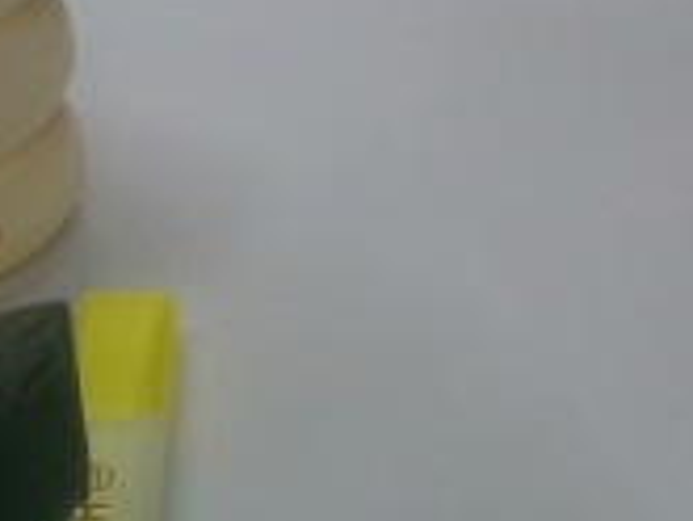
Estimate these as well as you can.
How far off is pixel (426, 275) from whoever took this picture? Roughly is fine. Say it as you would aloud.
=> twenty-six centimetres
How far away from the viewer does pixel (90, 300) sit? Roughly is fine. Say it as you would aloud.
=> twenty-two centimetres
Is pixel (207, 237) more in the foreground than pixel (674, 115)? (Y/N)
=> Y
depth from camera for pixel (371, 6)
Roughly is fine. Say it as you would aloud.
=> forty centimetres
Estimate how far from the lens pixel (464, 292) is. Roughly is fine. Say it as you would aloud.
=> twenty-five centimetres
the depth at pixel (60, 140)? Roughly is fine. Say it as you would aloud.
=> twenty-four centimetres
